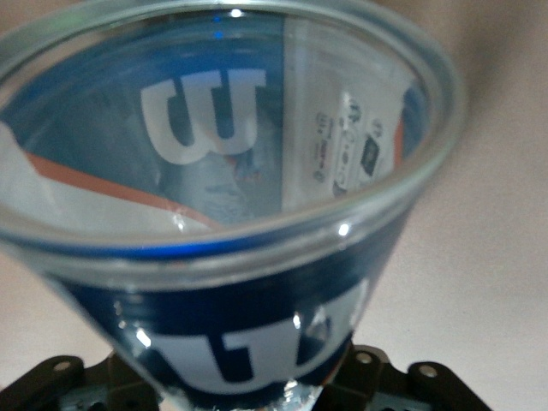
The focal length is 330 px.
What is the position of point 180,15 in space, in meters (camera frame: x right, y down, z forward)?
(-0.027, -0.053, 0.091)

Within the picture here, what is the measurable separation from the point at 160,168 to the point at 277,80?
58 millimetres

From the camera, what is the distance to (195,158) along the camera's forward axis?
12.7 cm

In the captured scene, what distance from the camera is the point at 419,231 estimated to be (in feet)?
0.47

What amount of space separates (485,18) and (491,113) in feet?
0.10

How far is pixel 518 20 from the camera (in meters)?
0.08

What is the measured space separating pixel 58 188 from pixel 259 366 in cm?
10.6

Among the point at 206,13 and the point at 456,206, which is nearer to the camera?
the point at 206,13

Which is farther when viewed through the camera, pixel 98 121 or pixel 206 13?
pixel 98 121

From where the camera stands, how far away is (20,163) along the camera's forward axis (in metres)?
0.12

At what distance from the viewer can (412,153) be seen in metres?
0.12

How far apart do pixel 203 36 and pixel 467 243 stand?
0.14m

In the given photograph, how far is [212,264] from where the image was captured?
0.566 feet

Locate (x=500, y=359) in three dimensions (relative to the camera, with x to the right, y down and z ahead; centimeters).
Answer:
(18.8, 12.6, 27.6)

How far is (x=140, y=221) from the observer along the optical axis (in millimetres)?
149

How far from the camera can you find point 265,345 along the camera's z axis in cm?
9.8

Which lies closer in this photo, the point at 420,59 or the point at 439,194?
the point at 420,59
